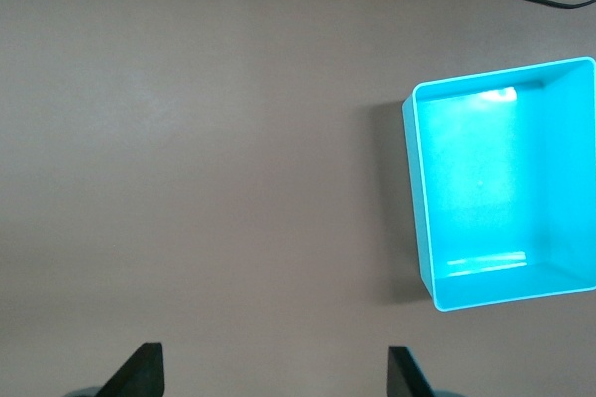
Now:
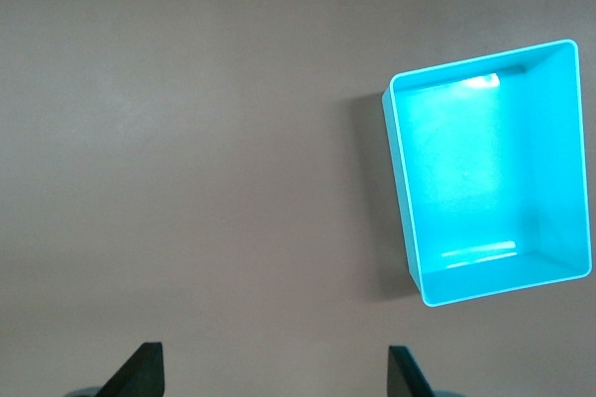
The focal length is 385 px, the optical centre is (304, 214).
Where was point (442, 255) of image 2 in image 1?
[454, 263]
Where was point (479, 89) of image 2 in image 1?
[497, 102]
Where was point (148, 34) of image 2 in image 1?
[179, 34]
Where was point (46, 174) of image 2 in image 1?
[73, 165]
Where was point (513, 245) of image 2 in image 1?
[523, 256]
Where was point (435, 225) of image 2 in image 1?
[448, 232]
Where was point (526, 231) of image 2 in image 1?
[537, 243]
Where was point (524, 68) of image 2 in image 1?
[542, 84]
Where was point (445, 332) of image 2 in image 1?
[452, 338]
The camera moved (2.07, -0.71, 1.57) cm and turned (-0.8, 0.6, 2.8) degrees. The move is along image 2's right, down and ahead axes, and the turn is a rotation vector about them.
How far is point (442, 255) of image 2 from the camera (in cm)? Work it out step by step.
Match in image 1: (454, 263)
Lens distortion: small
With the camera's turn undone = (454, 263) rotated by (0.8, -0.6, -2.8) degrees = (451, 250)
Parallax in x = 451 - 442 = 9 px, too small to triangulate
Depth ≈ 62.6 cm
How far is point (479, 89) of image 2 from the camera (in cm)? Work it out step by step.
Match in image 1: (497, 102)
Lens distortion: small
With the camera's turn undone = (497, 102) rotated by (0.8, -0.6, -2.8) degrees = (487, 88)
Parallax in x = 487 - 479 = 8 px, too small to triangulate
Depth ≈ 58.0 cm
